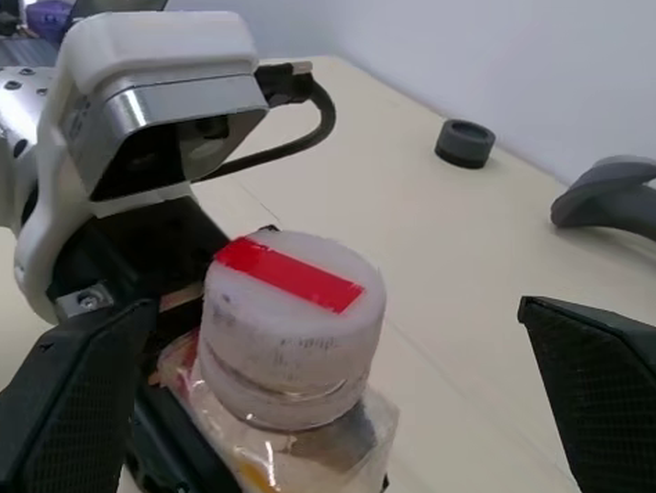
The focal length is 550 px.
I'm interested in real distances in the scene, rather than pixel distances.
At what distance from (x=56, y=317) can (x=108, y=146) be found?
8.4 cm

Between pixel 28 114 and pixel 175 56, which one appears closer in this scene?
pixel 175 56

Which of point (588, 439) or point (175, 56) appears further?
point (175, 56)

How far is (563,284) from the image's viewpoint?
0.475 meters

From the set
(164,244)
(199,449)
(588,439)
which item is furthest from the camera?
(164,244)

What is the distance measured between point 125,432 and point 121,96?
2.72 inches

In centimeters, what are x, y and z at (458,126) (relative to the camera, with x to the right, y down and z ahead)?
(15.6, -14.3, 66.9)

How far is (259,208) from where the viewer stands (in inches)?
18.30

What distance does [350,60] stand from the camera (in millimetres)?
864

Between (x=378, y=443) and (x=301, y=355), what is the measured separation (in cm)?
3.7

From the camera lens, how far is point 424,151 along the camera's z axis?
0.660 m

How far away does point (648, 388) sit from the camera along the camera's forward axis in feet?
0.234

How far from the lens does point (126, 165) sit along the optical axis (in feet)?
0.417

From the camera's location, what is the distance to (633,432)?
74 millimetres

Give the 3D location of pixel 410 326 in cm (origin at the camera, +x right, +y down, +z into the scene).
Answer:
(5.9, 5.7, 39.1)

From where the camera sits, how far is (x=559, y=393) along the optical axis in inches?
3.66

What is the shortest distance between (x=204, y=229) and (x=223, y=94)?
0.056 meters

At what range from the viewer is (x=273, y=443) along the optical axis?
4.49 inches

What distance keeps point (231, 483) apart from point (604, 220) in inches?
20.33

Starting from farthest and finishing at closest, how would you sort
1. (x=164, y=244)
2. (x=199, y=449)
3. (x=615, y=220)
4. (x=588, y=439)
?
1. (x=615, y=220)
2. (x=164, y=244)
3. (x=199, y=449)
4. (x=588, y=439)

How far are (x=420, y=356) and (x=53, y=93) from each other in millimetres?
293

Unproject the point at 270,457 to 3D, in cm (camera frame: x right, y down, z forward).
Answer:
(-1.2, 4.5, 11.3)
